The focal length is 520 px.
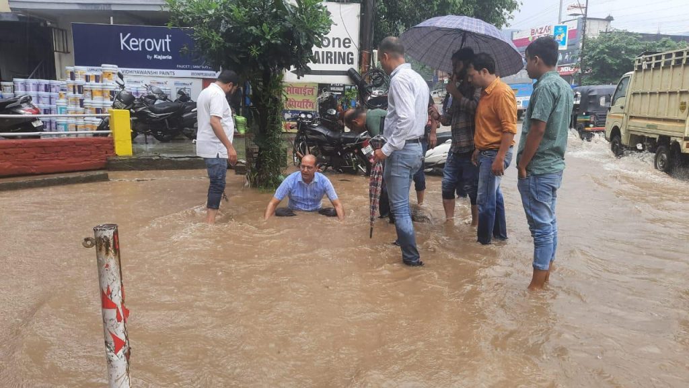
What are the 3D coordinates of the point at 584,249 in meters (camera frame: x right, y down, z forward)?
(2.46, 0.57, 5.32)

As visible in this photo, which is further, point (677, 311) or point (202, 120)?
point (202, 120)

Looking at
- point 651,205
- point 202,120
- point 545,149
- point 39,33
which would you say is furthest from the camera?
point 39,33

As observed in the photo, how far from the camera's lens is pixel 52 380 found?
8.90 feet

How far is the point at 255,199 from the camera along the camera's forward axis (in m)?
7.15

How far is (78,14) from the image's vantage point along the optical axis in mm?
13805

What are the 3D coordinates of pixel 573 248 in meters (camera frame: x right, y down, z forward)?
(2.34, 0.56, 5.30)

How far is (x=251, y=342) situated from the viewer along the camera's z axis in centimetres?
314

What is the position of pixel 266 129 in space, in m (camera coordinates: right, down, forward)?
(-1.12, -0.92, 7.43)

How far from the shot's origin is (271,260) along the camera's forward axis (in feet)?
15.4

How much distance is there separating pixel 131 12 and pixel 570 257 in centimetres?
1243

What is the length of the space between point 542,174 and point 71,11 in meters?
13.4

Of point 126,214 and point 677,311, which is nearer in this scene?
point 677,311

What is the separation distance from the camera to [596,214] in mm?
7109

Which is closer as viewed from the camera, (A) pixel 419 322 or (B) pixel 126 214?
(A) pixel 419 322

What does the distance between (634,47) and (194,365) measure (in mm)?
34544

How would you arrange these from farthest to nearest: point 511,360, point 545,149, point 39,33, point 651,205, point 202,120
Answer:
point 39,33 > point 651,205 > point 202,120 > point 545,149 > point 511,360

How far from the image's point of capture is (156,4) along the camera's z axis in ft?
41.6

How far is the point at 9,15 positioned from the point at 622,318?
51.4 ft

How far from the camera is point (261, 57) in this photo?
6879mm

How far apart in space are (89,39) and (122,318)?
12.9 metres

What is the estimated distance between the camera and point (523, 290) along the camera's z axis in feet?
13.2

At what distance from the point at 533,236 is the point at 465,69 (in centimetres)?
186
